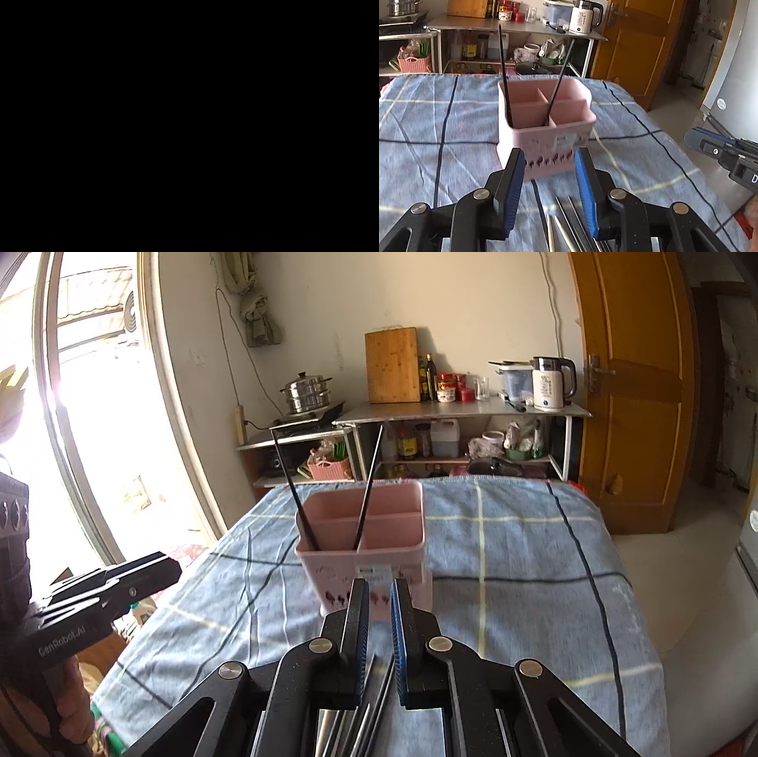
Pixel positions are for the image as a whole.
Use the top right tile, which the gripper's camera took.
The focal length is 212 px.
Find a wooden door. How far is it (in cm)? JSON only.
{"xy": [646, 3], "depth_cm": 144.4}
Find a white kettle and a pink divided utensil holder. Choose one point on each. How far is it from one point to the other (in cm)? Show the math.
White kettle: pixel (583, 17), depth ≈ 129.4 cm
Pink divided utensil holder: pixel (547, 130), depth ≈ 30.3 cm
Difference in the image plane ≈ 61.7 cm
Depth difference = 129.4 - 30.3 = 99.1 cm
Distance = √(difference in the image plane² + depth difference²) = √(61.7² + 99.1²) = 116.7 cm
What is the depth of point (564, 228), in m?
0.270
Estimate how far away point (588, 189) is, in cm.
8.5
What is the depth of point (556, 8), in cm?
144.2
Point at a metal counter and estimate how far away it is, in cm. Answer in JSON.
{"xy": [519, 28], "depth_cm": 128.6}
